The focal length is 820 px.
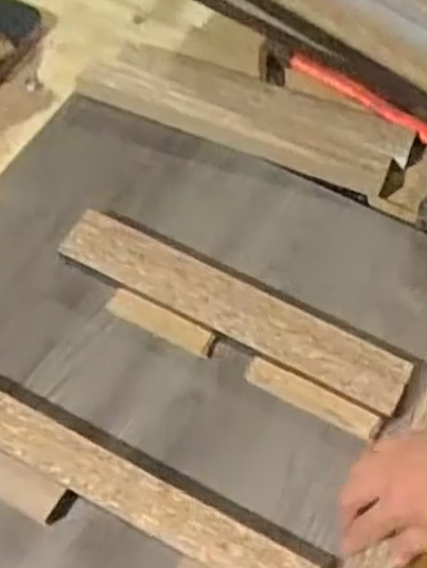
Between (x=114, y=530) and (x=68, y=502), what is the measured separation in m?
0.040

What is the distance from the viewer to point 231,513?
607mm

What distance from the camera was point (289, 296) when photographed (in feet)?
2.337

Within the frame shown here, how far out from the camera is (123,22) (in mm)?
921

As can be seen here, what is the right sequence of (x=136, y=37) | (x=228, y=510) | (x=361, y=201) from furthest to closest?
(x=136, y=37) > (x=361, y=201) > (x=228, y=510)

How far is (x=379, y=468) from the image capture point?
564 mm

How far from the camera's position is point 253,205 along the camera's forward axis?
0.762 m

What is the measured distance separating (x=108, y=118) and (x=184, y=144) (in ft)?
0.284

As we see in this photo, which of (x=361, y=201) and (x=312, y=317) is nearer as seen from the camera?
(x=312, y=317)

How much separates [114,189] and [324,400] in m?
0.284

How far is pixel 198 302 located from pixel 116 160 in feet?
0.628

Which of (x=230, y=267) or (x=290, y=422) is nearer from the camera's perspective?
(x=290, y=422)

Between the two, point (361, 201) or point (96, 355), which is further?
point (361, 201)

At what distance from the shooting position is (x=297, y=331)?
2.220ft

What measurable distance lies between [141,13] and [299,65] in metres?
0.200

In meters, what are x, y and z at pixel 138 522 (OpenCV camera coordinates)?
(-0.054, 0.173, 0.597)

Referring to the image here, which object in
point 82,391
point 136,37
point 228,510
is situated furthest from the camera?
point 136,37

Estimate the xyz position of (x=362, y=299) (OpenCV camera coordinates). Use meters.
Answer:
(0.133, 0.014, 0.721)

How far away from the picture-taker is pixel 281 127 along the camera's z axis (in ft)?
2.636

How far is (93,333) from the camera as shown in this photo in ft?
2.306

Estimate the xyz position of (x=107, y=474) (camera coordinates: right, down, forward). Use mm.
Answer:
(-78, 141, 611)

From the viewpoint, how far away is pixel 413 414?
2.100 ft

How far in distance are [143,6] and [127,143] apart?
0.209m
